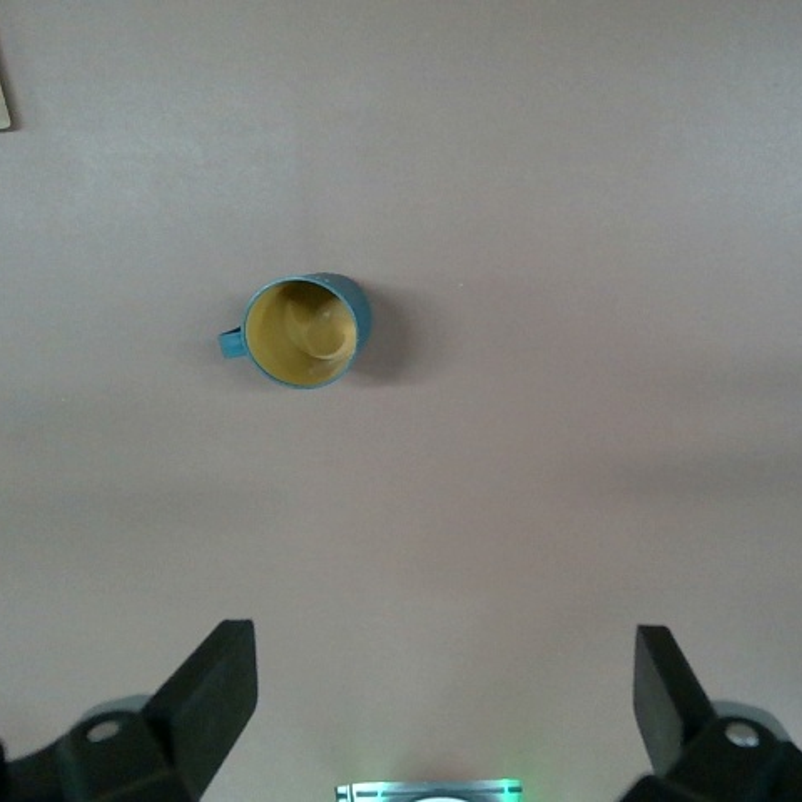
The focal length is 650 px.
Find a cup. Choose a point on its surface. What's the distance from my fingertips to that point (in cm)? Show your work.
Where the fingertips would meet: pixel (451, 639), depth ≈ 16.4 cm
Cup: pixel (306, 326), depth ≈ 55.5 cm
Ahead = object depth - fingertip depth = 55.5 - 16.4 = 39.1 cm
Right of the fingertips ≈ -15.0 cm
Down from the fingertips ≈ -12.6 cm
Distance = sqrt(ahead^2 + right^2 + down^2) = sqrt(39.1^2 + (-15.0)^2 + (-12.6)^2) = 43.7 cm
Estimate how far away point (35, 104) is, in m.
0.503
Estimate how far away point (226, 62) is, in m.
0.498
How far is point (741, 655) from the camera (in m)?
0.649
